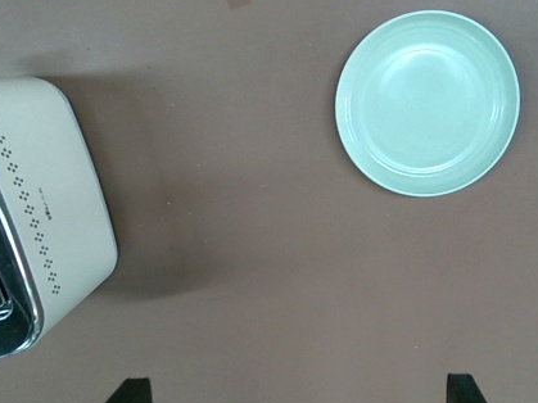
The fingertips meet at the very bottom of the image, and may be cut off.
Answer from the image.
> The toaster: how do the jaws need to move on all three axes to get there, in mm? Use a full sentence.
Getting the fingertips onto the toaster requires moving 261 mm left, 1 mm up and 258 mm forward.
